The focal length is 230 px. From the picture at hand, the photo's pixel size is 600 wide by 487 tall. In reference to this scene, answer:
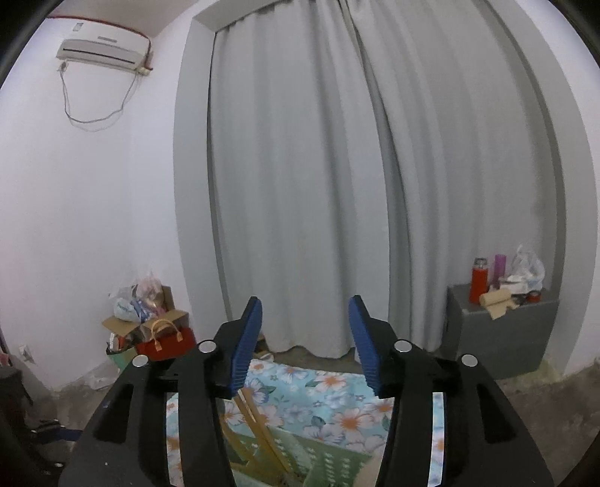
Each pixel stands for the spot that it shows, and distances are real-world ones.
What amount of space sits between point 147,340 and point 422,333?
1.455 m

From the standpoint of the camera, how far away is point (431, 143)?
0.831 meters

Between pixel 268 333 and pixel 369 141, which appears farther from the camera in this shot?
pixel 268 333

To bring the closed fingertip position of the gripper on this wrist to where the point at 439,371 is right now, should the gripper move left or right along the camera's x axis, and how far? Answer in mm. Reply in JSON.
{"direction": "right", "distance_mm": 43}

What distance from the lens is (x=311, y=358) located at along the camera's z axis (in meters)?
1.242

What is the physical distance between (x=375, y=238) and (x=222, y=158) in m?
1.006

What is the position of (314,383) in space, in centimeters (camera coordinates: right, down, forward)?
(1.7, 25.6, 37.9)

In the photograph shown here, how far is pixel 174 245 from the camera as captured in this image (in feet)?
3.794

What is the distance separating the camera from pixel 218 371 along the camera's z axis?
0.213 feet

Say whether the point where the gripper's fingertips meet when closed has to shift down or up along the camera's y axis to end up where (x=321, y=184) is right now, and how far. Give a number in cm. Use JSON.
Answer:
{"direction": "up", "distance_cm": 33.2}

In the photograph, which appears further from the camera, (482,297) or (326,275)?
(326,275)

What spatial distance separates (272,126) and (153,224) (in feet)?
3.051

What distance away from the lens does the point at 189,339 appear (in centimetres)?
113.0

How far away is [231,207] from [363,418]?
1279 millimetres

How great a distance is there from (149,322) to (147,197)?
762 millimetres

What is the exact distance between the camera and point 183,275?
1156 millimetres

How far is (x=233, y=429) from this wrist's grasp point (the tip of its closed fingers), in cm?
32.2

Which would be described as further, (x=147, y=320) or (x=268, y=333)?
(x=268, y=333)

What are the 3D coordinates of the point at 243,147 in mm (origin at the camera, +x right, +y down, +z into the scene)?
(-359, -578, 1208)

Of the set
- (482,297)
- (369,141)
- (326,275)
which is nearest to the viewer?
(482,297)

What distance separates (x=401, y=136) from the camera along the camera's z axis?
83.6 centimetres

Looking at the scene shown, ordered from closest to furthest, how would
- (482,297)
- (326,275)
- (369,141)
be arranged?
(482,297)
(369,141)
(326,275)

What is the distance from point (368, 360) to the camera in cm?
7.7

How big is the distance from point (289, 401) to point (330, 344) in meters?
0.942

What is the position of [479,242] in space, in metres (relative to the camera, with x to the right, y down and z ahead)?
(0.856, -0.023, 0.903)

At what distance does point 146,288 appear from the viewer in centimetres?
116.6

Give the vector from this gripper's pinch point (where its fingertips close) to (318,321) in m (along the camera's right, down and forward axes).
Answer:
(0.068, 0.379, 1.107)
